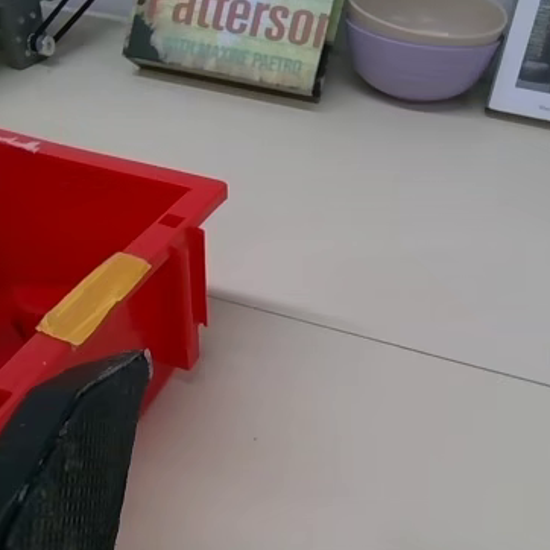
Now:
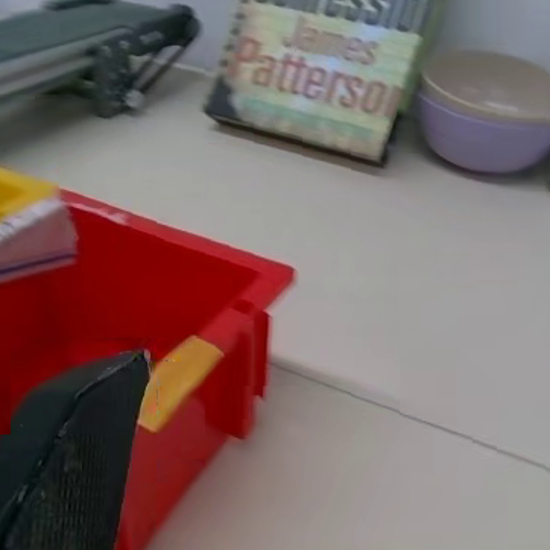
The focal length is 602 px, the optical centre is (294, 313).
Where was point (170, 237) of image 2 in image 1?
[89, 161]
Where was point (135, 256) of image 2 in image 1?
[53, 185]
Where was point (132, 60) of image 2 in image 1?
[43, 5]
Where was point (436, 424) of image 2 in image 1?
[387, 342]
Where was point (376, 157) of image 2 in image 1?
[307, 91]
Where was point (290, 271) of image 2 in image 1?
[223, 185]
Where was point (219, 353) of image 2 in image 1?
[146, 265]
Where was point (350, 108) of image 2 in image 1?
[277, 41]
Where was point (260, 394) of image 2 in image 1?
[203, 321]
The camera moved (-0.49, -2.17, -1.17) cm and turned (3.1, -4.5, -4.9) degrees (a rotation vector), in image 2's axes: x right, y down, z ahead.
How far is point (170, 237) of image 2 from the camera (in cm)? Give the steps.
In image 1: (89, 161)
Lens distortion: small
With the camera's turn undone = (89, 161) rotated by (-3.1, 4.5, 4.9) degrees = (154, 184)
Disparity in y = 184 − 237 = -53 px
Pixels from centre = 184 − 313 = -129 px
Depth = (focal length × move down − pixels from centre × move ahead) / disparity = (602 × (-2.17) − (-129) × (-1.17)) / (-53) = (-1306.34 − 150.93) / (-53) = -1457.27 / (-53) = 27.5 cm
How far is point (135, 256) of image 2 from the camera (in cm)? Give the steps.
In image 1: (53, 185)
Lens distortion: small
With the camera's turn undone = (53, 185) rotated by (-3.1, 4.5, 4.9) degrees = (118, 204)
Disparity in y = 204 − 256 = -52 px
Pixels from centre = 204 − 313 = -109 px
Depth = (focal length × move down − pixels from centre × move ahead) / disparity = (602 × (-2.17) − (-109) × (-1.17)) / (-52) = (-1306.34 − 127.53) / (-52) = -1433.87 / (-52) = 27.6 cm
